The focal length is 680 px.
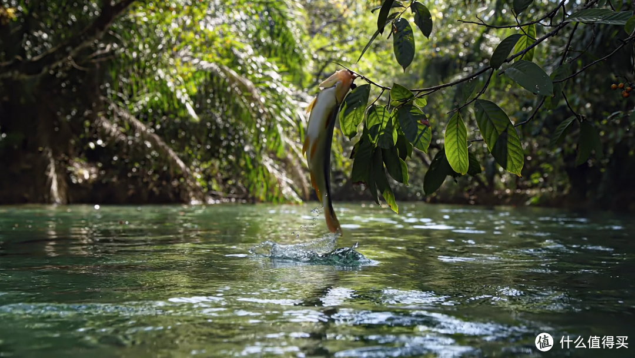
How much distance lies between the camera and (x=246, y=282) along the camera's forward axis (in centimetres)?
336

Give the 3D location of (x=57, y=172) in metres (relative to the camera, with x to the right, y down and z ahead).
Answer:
(-4.81, -0.12, 12.59)

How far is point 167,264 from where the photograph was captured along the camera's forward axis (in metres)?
4.08

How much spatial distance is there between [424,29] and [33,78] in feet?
34.2

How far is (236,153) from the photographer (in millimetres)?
13055

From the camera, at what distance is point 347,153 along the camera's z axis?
1888 centimetres

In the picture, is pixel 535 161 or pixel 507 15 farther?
pixel 535 161

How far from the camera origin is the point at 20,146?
1297 cm

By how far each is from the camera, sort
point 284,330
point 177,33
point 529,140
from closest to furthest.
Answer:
point 284,330 → point 177,33 → point 529,140

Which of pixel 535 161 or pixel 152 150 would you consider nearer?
pixel 152 150

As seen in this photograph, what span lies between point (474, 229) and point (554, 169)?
871 centimetres

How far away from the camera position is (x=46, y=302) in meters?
2.79

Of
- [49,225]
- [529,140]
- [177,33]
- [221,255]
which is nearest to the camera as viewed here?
[221,255]

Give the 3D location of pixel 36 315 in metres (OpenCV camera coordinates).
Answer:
(-1.06, 0.51, 2.56)

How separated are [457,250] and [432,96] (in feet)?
50.1

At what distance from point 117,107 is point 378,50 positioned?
13158 mm

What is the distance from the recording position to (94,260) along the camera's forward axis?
14.0 ft

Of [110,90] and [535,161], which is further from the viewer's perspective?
[535,161]

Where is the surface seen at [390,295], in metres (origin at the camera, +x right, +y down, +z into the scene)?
(0.32, 0.52, 3.03)

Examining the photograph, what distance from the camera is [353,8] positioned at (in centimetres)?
2264

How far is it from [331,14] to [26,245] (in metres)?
19.5

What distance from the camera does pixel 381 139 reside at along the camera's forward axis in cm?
286

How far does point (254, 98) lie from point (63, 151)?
3956 mm
